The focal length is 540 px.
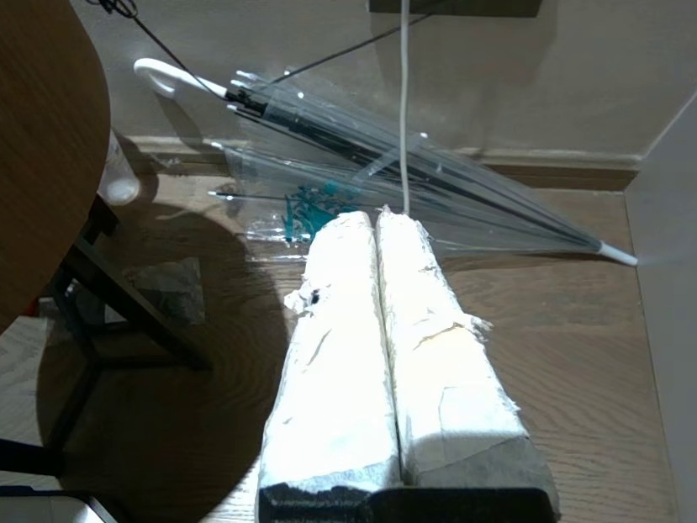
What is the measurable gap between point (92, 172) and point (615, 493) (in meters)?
0.70

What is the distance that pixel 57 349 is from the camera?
0.72 meters

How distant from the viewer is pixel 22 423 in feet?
2.27

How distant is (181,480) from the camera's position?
667 millimetres

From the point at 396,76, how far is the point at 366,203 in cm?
16.9

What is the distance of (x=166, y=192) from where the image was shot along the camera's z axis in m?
0.82

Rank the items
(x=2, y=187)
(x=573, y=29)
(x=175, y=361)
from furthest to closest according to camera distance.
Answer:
(x=175, y=361), (x=573, y=29), (x=2, y=187)

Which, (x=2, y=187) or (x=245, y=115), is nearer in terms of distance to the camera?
(x=2, y=187)

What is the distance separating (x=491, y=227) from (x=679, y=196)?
232 mm

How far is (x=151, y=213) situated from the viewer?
0.81 meters

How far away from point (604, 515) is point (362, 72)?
0.62 metres

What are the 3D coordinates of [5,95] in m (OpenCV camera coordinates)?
(-0.162, -0.078, 0.246)

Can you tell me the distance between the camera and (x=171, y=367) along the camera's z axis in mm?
718

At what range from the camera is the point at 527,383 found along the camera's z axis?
2.395 ft

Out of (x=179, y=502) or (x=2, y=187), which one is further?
(x=179, y=502)

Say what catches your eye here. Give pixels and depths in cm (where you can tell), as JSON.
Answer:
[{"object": "floor", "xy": [584, 361], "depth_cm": 74.1}, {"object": "clear umbrella", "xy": [392, 176]}]

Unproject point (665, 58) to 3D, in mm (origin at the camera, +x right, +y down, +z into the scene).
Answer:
(354, -227, 616)

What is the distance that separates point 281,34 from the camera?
602mm
